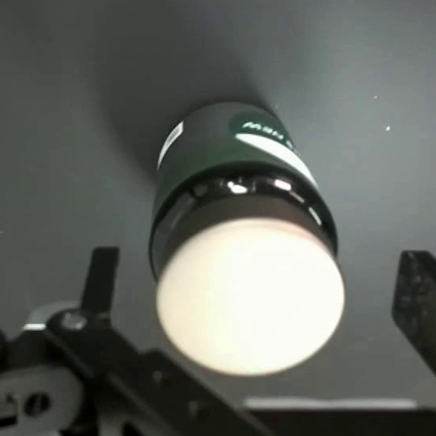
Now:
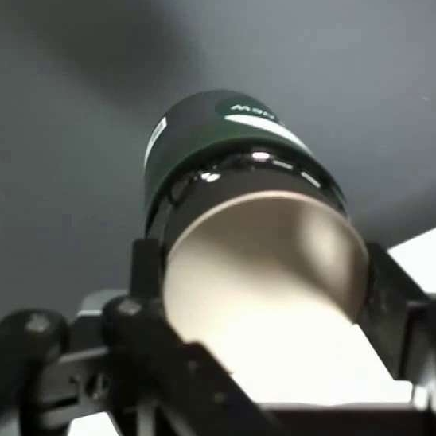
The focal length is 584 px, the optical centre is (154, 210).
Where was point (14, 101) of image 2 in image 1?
[106, 220]
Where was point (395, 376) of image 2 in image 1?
moved
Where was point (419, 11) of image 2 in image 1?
out of view
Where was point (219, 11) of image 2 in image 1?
[383, 219]
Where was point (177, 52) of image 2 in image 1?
hidden
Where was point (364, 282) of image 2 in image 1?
on the gripper
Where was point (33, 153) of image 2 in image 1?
hidden
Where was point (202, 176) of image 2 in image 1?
moved
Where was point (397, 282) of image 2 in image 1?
on the gripper
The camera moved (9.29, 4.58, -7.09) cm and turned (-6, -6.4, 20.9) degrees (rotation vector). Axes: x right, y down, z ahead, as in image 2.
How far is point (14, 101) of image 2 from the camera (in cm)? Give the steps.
Same point in image 1: (106, 220)
Lens distortion: small
Without the rotation = (106, 220) rotated by (6, 6.4, -20.9) degrees = (166, 165)
Shift in x = 166 - 14 = 152 px
Pixels from centre = 166 - 154 = 12 px
Depth = (focal length * move right - pixels from centre * move ahead) / shift = (584 * 9.29 - 12 * (-7.09)) / 152 = (5425.36 - (-85.08)) / 152 = 5510.44 / 152 = 36.3 cm
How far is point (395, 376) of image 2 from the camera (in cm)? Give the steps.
Same point in image 1: it moved, so can't triangulate
Depth by eye ≈ 13.9 cm
